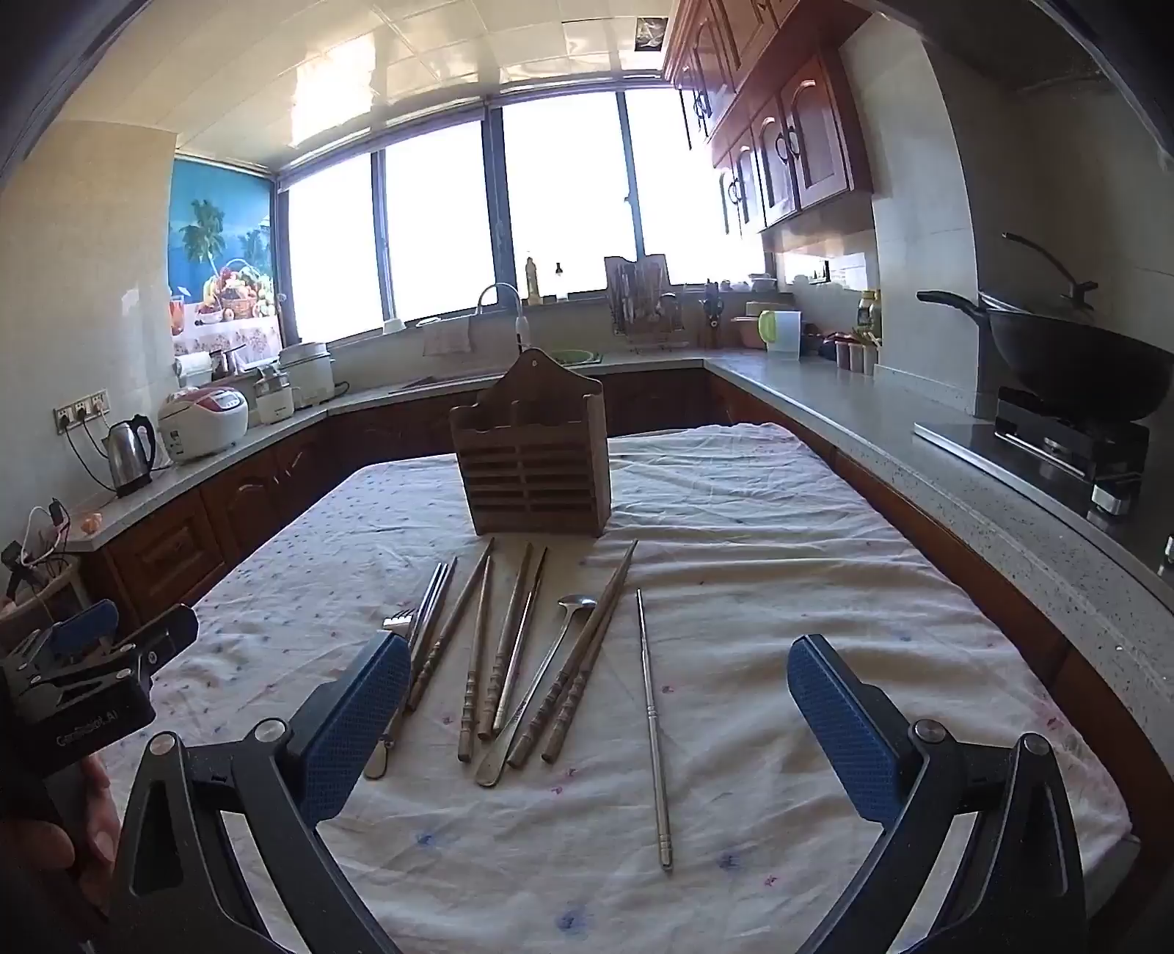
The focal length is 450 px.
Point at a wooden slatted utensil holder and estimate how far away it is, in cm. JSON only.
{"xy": [532, 442], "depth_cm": 42.5}
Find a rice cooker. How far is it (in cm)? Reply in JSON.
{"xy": [221, 412], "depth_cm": 101.4}
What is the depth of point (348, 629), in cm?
33.1
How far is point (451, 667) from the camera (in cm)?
28.7
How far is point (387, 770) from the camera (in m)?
0.202
